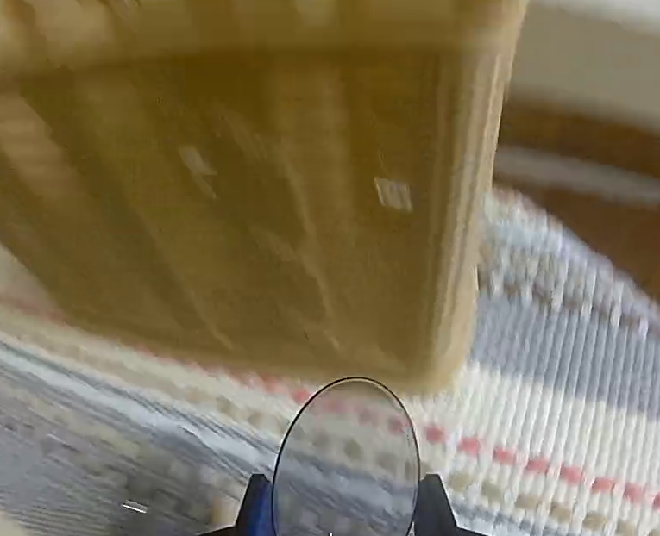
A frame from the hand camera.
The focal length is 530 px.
Work out how far the surface at <532, 98> is from the camera's viewpoint. Use mm.
204
How much distance separates the camera from the surface at <147, 396> in mm?
200
how far apart the surface at <653, 3> and the surface at <217, 520>
Use mm.
257
Distance from camera to the surface at <217, 520>: does it exceed 300 mm?
No.
Report the depth value at the surface at <248, 449>. Use mm.
182
130 mm — is the surface at <495, 271> closer than that to the camera?
No.
